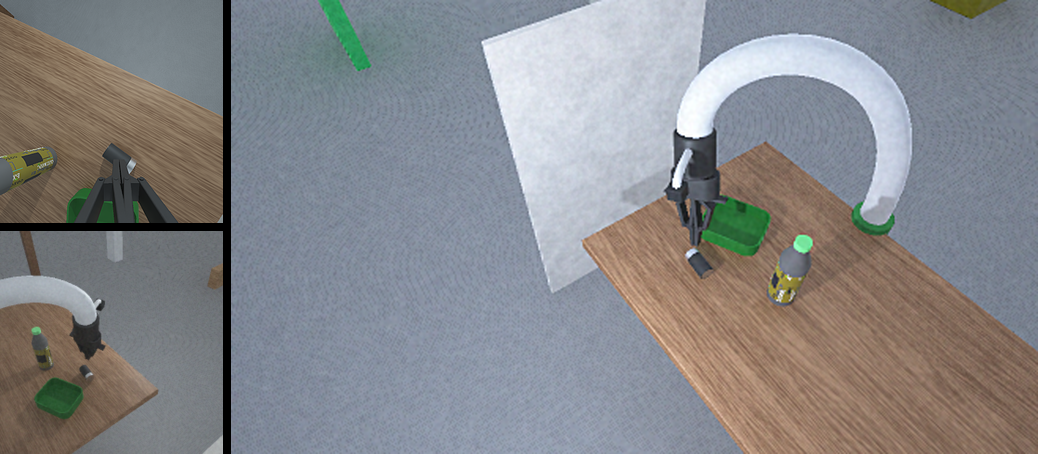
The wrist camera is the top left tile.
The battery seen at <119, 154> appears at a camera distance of 0.24m.
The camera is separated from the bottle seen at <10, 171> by 0.19m.
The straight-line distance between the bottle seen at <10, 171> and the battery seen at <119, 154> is 0.17m.
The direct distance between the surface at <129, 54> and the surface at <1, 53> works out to 0.78m.
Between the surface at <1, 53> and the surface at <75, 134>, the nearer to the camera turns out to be the surface at <75, 134>.
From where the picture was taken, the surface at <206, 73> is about 0.84m away.
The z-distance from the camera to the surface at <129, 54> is 0.96m.
